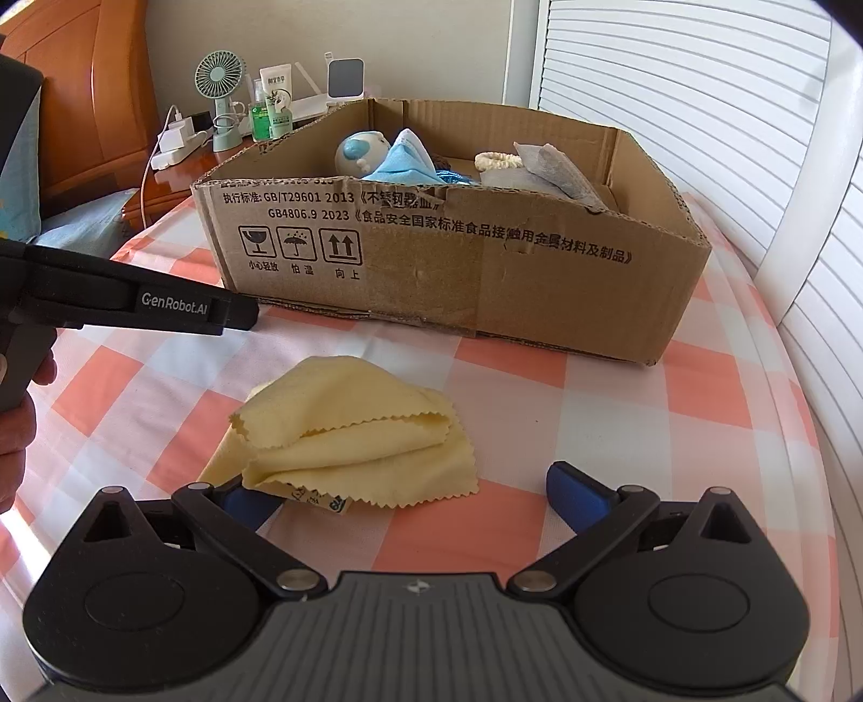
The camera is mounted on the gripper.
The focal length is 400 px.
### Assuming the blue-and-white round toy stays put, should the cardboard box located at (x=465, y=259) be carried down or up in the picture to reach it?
up

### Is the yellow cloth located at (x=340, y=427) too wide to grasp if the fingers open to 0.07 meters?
no

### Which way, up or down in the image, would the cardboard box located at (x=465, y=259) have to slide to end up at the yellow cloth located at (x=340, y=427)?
down

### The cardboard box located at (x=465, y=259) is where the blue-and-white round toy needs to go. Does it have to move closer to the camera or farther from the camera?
closer

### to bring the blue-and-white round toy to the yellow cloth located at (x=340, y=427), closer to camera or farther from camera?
closer

